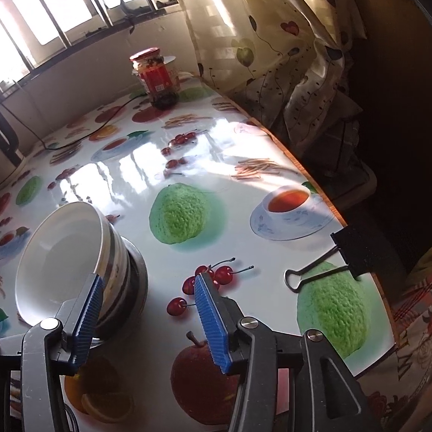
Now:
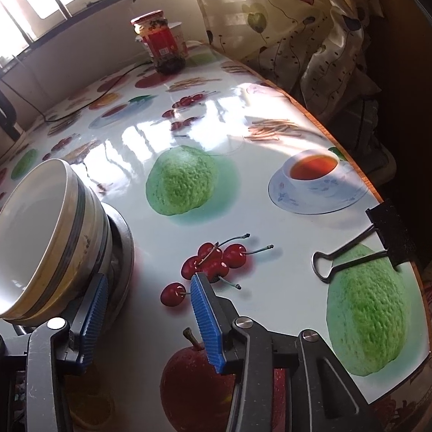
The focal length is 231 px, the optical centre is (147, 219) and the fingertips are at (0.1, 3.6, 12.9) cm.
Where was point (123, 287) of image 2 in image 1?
[141, 301]
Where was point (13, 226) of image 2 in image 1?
[48, 256]
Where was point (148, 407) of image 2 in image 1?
[163, 400]
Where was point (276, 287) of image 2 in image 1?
[256, 297]
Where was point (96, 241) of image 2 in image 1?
[122, 268]
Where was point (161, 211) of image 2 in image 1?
[164, 241]
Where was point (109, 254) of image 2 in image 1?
[129, 277]
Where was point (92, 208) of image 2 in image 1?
[118, 242]
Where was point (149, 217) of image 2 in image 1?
[154, 246]
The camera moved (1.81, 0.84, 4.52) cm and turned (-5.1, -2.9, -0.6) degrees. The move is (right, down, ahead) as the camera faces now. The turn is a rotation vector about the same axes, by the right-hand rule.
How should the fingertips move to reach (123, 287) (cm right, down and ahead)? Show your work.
Match in image 1: (141, 301)
Lens distortion: small
Without the rotation = (141, 301) rotated by (5.1, 2.9, 0.6) degrees = (152, 278)
Parallax in x = 152 - 123 = 29 px
Pixels from centre = 152 - 147 = 5 px
Depth = (focal length * move right - pixels from centre * move ahead) / parallax = (231 * 1.81 - 5 * 4.52) / 29 = (418.11 - 22.6) / 29 = 395.51 / 29 = 13.6 cm
Right of the camera = (x - centre x) * depth / focal length = (123 - 147) * 13.6 / 231 = -1.4 cm
Down from the camera = (y - centre y) * depth / focal length = (287 - 219) * 13.6 / 231 = 4.0 cm
From the fingertips = (right, down, depth) - fingertips = (-1.4, 4.0, 13.6) - (0.1, 3.6, 12.9) = (-1.5, 0.4, 0.7) cm
Is that point where the fingertips would close? maybe
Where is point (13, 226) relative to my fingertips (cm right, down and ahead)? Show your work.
Match in image 1: (48, 256)
Lens distortion: too large to triangulate
Depth ≈ 16.8 cm
Right of the camera ≈ -11.1 cm
Down from the camera ≈ 0.6 cm
From the fingertips = (right, down, depth) - fingertips = (-11.1, 0.6, 16.8) - (0.1, 3.6, 12.9) = (-11.2, -3.0, 3.9) cm
Is that point where the fingertips would close? no
